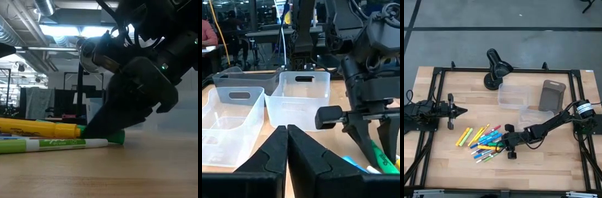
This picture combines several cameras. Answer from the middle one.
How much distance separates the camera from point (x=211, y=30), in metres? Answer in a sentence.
The distance between the lens and point (x=211, y=30) is 2.109 metres.
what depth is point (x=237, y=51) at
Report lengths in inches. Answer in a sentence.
Relative to the camera, point (x=237, y=51) sits at a depth of 123.6 inches.
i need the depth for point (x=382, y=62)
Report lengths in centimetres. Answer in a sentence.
The z-distance from the camera to point (x=382, y=62) is 34.7 centimetres.
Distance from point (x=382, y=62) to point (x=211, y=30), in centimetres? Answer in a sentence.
Point (x=382, y=62) lies at a distance from point (x=211, y=30) of about 223.1 centimetres.
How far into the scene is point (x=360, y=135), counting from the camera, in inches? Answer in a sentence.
Point (x=360, y=135) lies at roughly 13.6 inches from the camera.
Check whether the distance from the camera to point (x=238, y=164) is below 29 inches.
yep
